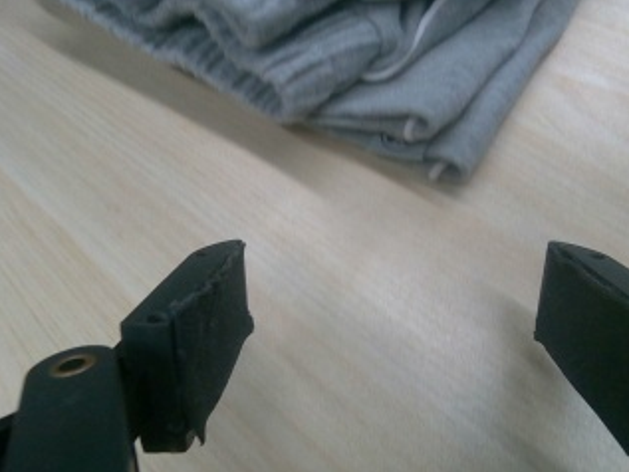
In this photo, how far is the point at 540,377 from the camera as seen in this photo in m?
0.103

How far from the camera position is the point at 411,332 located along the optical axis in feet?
0.372

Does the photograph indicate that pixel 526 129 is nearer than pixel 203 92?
Yes

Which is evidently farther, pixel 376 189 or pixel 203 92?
pixel 203 92

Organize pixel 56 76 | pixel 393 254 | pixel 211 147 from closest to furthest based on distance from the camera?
pixel 393 254 < pixel 211 147 < pixel 56 76

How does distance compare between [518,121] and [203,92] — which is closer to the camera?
[518,121]

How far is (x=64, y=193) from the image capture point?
155mm

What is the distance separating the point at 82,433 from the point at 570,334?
0.258 feet

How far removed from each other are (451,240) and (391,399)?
0.048 m

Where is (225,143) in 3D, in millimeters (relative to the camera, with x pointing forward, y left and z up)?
(154, 31, 32)

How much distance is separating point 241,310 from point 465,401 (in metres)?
0.060

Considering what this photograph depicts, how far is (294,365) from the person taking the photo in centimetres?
11.5

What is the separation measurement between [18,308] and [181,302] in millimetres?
98

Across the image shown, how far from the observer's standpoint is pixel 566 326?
0.256ft

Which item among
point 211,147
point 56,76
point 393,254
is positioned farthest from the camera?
point 56,76

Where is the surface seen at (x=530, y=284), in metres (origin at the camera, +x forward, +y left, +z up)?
(0.114, -0.060, -0.013)

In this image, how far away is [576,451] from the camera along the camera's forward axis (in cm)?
9.4

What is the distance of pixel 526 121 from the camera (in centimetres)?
13.9

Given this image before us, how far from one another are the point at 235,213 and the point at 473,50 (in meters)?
0.093

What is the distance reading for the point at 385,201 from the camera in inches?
5.24

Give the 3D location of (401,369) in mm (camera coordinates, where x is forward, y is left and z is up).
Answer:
(110, -23, -35)

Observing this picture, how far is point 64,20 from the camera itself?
0.204m
